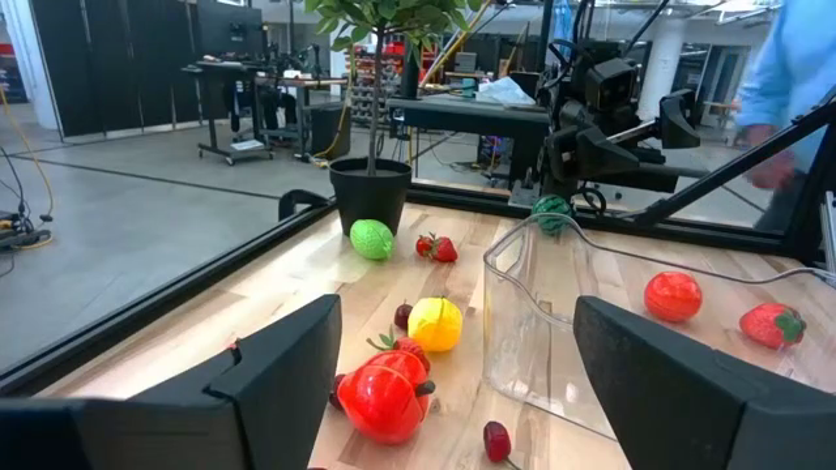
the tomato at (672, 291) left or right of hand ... Right
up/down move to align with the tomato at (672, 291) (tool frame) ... 0.16 m down
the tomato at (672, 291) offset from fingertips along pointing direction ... 0.32 m
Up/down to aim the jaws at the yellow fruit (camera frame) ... Down
